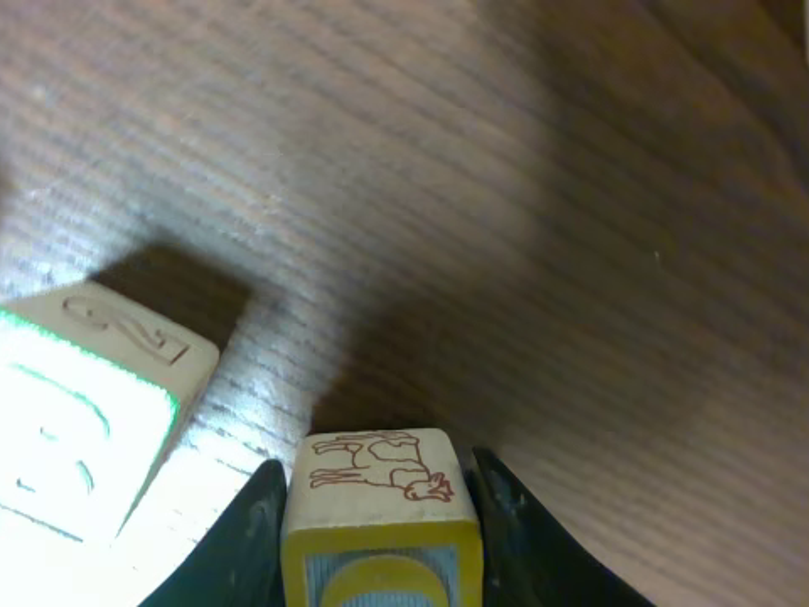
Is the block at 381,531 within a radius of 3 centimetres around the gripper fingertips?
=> yes
